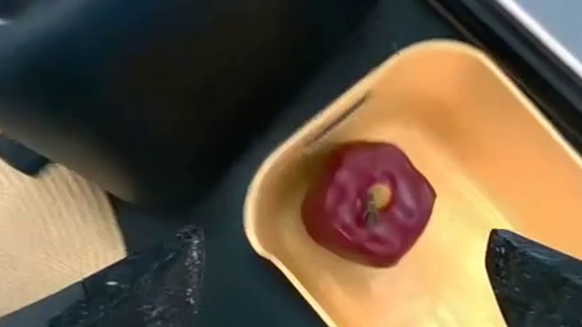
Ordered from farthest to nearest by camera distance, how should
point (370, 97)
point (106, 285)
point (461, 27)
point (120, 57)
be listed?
point (461, 27)
point (370, 97)
point (120, 57)
point (106, 285)

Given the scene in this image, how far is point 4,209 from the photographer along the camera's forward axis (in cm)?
26.9

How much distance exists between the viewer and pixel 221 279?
0.267 metres

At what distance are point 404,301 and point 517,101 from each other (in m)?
0.133

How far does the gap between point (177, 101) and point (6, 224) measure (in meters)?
0.172

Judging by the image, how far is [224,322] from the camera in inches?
10.31

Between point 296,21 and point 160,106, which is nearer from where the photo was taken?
point 160,106

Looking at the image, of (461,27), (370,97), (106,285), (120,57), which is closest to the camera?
(106,285)

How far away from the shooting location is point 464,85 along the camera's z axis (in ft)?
0.816

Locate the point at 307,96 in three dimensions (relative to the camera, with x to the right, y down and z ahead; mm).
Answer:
(11, -46, 300)

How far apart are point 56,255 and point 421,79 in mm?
238

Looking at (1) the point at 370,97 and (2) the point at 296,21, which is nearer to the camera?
(2) the point at 296,21

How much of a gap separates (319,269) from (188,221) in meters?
0.086

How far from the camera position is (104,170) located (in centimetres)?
17.5

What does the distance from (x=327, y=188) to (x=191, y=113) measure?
85mm

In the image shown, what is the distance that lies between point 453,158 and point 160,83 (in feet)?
0.666

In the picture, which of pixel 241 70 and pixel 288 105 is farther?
pixel 288 105

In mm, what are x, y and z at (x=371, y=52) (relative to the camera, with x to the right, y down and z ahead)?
(57, -78, 311)

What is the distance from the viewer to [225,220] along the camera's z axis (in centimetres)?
27.6

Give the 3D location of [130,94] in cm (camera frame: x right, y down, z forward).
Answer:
(-5.0, -2.1, 14.0)

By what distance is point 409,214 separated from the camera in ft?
0.747

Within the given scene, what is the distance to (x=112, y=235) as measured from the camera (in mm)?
268

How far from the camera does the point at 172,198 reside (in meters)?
0.251
